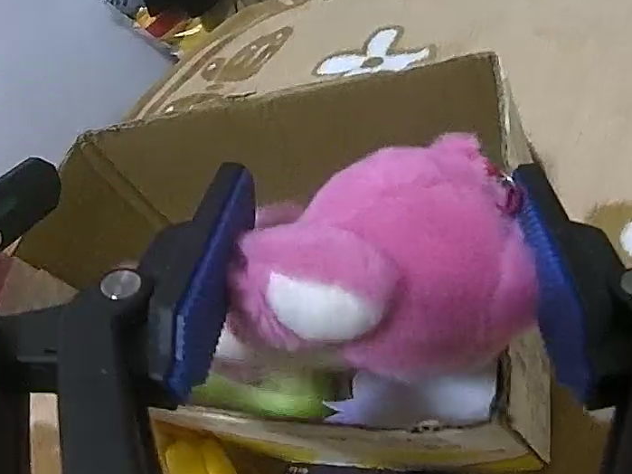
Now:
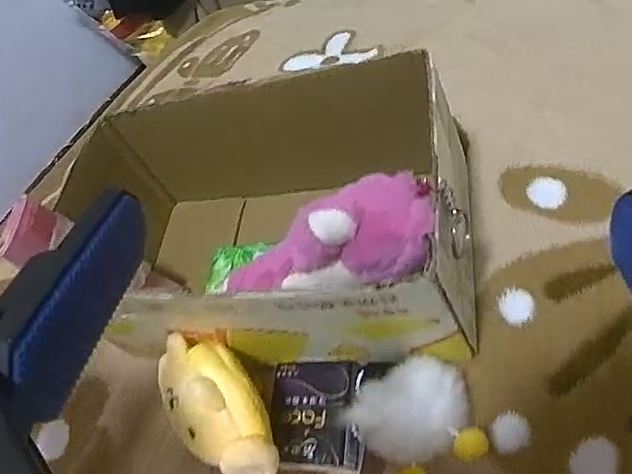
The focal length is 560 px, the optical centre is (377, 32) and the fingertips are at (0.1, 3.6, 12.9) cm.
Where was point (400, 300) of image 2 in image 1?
[456, 441]
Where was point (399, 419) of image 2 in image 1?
out of view
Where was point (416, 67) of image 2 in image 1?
[481, 75]
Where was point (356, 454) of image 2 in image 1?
out of view
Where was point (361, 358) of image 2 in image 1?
[394, 467]
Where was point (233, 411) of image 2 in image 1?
out of view
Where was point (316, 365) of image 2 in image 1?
[334, 472]
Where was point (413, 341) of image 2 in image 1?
[467, 460]
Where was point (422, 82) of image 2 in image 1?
[491, 95]
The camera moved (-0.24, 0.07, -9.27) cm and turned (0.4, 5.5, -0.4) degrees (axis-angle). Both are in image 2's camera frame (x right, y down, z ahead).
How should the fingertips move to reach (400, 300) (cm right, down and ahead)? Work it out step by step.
Match in image 1: (456, 441)
Lens distortion: too large to triangulate
Depth by eye: about 21.7 cm
Right of the camera: about 1.0 cm
Down from the camera: about 11.3 cm
From the fingertips = (right, down, depth) - fingertips = (1.0, 11.3, 21.7) - (0.1, 3.6, 12.9) = (0.9, 7.7, 8.8) cm
Would the fingertips close on that exact spot? no
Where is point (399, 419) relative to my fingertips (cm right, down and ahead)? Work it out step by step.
Match in image 1: out of view, so can't triangulate
Depth by eye: about 21.8 cm
Right of the camera: about 1.0 cm
Down from the camera: about 18.2 cm
From the fingertips = (right, down, depth) - fingertips = (1.0, 18.2, 21.8) - (0.1, 3.6, 12.9) = (0.9, 14.6, 8.9) cm
Would the fingertips close on that exact spot? no
